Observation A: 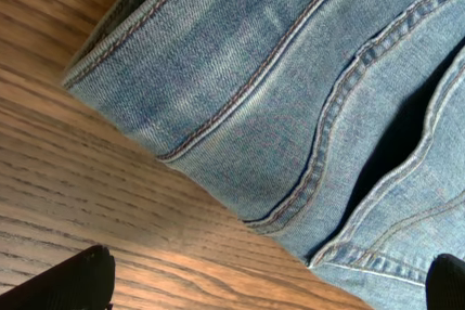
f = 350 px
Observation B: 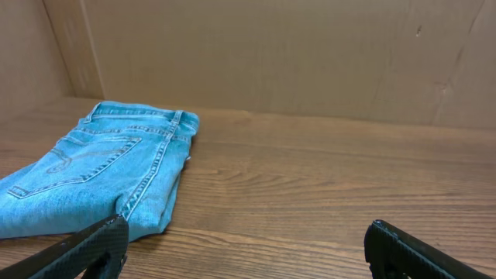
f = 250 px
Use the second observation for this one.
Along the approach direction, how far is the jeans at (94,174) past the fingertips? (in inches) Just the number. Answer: 7.1
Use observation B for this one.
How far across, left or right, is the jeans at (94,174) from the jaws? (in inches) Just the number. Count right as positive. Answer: -7.3
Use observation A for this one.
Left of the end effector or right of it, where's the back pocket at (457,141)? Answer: right
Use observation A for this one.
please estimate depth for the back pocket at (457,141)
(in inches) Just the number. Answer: 7.0
